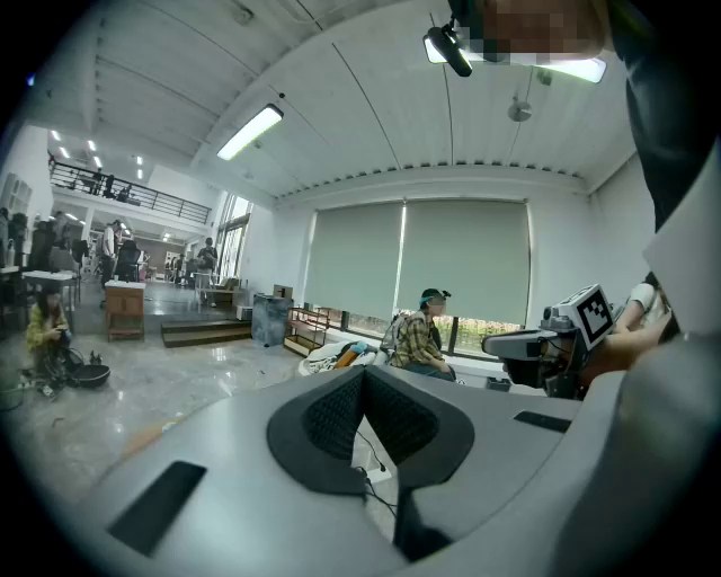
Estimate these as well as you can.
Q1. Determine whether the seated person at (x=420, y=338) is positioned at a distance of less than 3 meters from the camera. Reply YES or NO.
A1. YES

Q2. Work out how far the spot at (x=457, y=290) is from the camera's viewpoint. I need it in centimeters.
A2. 214.0 centimeters

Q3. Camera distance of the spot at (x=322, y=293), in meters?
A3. 3.078 meters

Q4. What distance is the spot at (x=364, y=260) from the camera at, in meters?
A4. 2.758 meters

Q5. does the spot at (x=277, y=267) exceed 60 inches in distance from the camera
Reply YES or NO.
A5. YES

